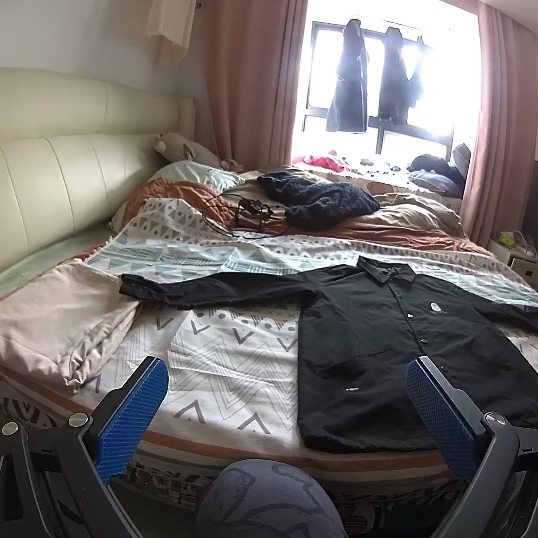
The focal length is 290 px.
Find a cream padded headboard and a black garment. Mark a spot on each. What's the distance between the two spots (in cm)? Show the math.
Cream padded headboard: at (67, 148), depth ≈ 72.8 cm
Black garment: at (315, 204), depth ≈ 111.6 cm
Difference across the image ≈ 91.8 cm
Depth difference = 111.6 - 72.8 = 38.8 cm
Straight-line distance = √(difference across the image² + depth difference²) = √(91.8² + 38.8²) = 99.7 cm
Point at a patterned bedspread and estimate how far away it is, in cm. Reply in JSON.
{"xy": [229, 403], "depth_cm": 34.8}
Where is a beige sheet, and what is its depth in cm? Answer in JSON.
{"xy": [56, 330], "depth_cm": 36.5}
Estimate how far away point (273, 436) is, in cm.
29.8
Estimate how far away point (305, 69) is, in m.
2.22
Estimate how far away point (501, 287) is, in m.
0.83
